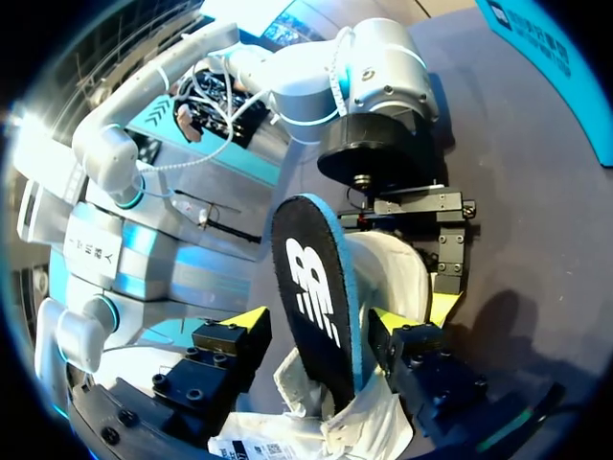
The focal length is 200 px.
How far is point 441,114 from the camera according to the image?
20.1 centimetres

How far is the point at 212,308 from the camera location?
67.6cm

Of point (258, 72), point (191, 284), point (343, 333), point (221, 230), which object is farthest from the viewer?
point (221, 230)

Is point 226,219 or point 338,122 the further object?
point 226,219

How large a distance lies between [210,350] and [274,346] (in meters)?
0.305

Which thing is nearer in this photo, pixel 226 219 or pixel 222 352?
pixel 222 352

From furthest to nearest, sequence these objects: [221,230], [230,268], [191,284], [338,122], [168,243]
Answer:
[221,230]
[230,268]
[191,284]
[168,243]
[338,122]

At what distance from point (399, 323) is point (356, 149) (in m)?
0.096

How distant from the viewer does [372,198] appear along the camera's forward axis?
0.175 meters

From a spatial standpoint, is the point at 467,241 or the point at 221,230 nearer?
the point at 467,241

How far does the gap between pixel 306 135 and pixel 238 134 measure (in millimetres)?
1055

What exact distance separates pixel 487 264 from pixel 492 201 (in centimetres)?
6.0

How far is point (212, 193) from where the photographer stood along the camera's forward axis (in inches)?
79.28

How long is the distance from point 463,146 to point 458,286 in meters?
0.165

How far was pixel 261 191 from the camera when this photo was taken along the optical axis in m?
2.406

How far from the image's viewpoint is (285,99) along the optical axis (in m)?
0.214

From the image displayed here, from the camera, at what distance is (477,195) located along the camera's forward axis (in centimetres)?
15.2

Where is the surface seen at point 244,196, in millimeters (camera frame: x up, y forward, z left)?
(465, 2273, 907)

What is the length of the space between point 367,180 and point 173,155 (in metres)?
2.399

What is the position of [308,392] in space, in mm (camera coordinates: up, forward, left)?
(-125, 126, 9)

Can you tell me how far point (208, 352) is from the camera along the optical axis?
0.064 m

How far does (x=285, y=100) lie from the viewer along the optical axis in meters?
0.217

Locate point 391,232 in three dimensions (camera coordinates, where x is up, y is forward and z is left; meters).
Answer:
(0.003, 0.181, -0.066)
